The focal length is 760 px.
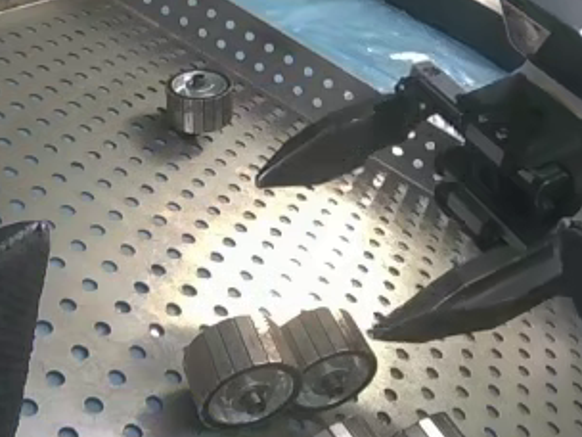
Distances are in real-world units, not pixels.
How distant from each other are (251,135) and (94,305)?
0.19 m

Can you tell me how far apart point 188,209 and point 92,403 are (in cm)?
12.3

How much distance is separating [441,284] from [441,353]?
2.84 inches

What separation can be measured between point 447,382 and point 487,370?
0.098ft

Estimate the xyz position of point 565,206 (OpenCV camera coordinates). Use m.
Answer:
(0.096, -0.005, 0.273)

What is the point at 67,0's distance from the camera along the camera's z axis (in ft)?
1.46

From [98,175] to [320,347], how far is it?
129mm

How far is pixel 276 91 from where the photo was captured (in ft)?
1.58

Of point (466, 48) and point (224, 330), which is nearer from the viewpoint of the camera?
point (224, 330)

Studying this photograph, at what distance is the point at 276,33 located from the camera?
0.47 m

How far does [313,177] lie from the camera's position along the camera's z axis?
309 millimetres

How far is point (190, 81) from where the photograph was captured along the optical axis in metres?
0.39

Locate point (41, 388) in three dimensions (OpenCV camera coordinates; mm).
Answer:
(-75, 51, 222)

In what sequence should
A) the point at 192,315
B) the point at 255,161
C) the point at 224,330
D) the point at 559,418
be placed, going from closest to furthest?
the point at 224,330
the point at 192,315
the point at 559,418
the point at 255,161

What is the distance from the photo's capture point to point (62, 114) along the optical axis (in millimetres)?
344

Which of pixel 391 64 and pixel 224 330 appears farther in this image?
pixel 391 64

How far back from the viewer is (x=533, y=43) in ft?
0.84

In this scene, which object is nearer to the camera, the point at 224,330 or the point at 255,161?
the point at 224,330

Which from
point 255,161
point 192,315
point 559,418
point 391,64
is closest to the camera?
point 192,315

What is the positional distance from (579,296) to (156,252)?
0.712ft

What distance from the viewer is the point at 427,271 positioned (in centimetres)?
39.2

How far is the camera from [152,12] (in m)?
0.48

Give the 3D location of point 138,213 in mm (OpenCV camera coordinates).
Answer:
(-65, -2, 312)
